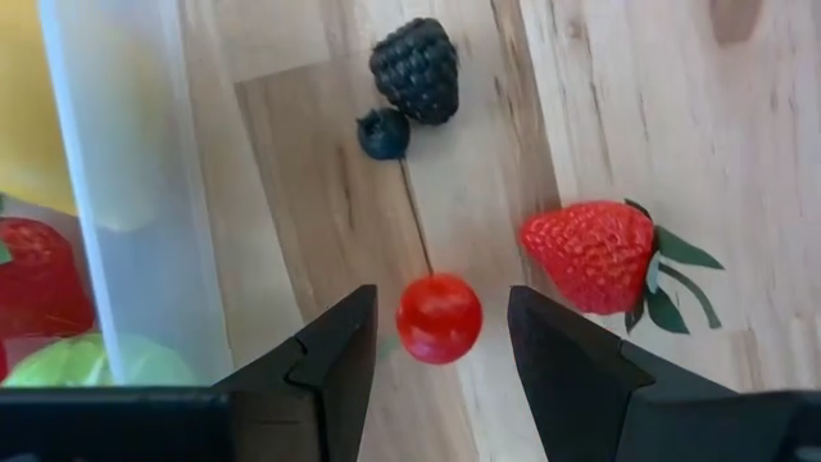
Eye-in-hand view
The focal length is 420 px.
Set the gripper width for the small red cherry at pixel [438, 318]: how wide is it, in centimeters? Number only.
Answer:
2.3
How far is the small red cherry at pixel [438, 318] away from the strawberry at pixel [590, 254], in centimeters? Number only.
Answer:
4.3
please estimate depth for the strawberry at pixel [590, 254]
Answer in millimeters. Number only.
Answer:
106
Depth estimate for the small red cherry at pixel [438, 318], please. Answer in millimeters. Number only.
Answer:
111
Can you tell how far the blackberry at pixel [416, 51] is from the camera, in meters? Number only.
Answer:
0.101
